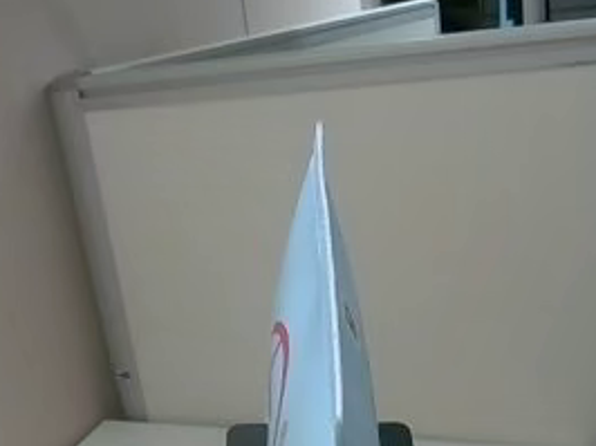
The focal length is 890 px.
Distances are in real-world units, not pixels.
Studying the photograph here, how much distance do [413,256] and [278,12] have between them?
0.64 meters

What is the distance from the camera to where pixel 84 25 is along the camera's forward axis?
0.86 m

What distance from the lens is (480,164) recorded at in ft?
2.39

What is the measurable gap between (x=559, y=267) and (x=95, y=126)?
42.7 centimetres

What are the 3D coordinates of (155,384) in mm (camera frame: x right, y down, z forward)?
(-149, 169, 910)

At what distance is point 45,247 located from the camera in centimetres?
81.2

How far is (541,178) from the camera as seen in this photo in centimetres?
71.5

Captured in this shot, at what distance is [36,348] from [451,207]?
390 mm

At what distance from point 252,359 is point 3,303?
24.5cm

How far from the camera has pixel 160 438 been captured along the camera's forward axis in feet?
2.89

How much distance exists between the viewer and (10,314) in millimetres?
755

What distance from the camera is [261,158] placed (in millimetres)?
783

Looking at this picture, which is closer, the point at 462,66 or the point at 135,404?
the point at 462,66

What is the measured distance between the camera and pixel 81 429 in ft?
2.88

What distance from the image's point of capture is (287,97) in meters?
0.76

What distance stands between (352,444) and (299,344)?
21 mm

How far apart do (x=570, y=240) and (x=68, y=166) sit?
1.500 feet

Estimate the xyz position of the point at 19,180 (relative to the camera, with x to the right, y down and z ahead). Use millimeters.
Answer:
(-241, -35, 768)

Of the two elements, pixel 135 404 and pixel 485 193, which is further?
pixel 135 404

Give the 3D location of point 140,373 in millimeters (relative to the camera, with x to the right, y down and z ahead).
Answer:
(-166, 158, 911)
